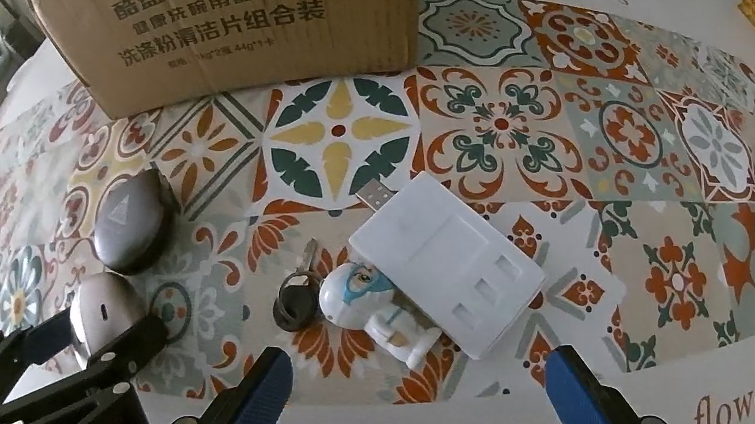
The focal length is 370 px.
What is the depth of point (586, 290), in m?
0.162
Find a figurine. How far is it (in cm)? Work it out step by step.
Position in the image: (358, 294)
Opposite edges: (326, 277), (430, 347)
Size in pixels = sqrt((430 - 326)^2 + (347 - 277)^2) = 125 px
Physical size: about 4.7 cm
Distance = focal length * physical size / size in pixels = 370 * 4.7 / 125 = 13.9 cm
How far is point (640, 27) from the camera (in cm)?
24.5
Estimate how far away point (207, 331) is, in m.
0.151
